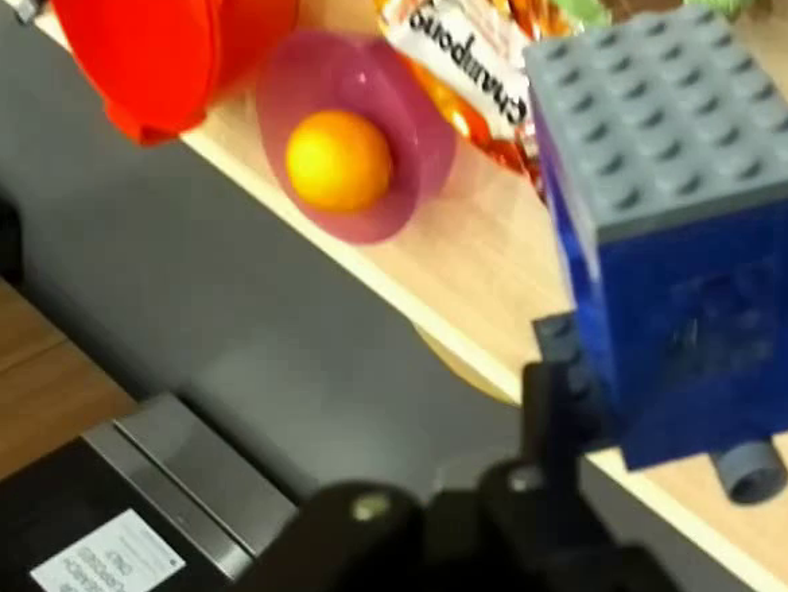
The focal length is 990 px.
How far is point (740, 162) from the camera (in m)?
0.122
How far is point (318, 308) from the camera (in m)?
2.193
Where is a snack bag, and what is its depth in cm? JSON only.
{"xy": [461, 2], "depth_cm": 45.0}
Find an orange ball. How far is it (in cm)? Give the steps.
Location: (336, 150)
Endpoints: (286, 161), (392, 161)
Size in the image = 392 - 286 = 106 px
Actual size: about 5.7 cm
Depth = focal length * actual size / size in the image = 990 * 5.7 / 106 = 53.2 cm
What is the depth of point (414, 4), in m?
0.471
